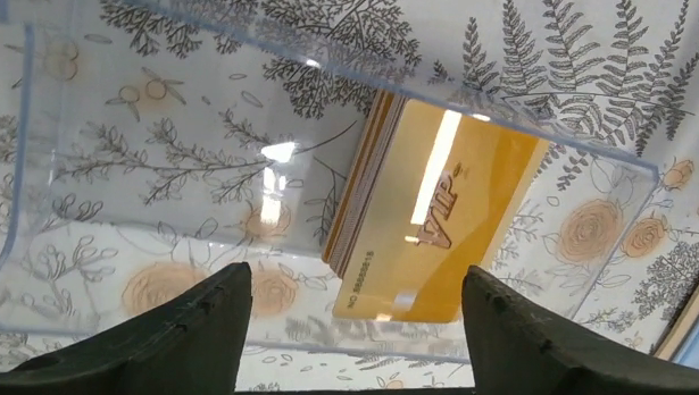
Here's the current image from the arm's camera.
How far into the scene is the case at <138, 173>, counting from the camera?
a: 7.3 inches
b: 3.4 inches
a
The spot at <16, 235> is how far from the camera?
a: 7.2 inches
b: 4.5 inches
a
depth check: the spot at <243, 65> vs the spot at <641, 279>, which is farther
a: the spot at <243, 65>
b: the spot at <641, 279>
b
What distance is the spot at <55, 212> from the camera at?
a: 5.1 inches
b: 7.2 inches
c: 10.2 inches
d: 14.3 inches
b
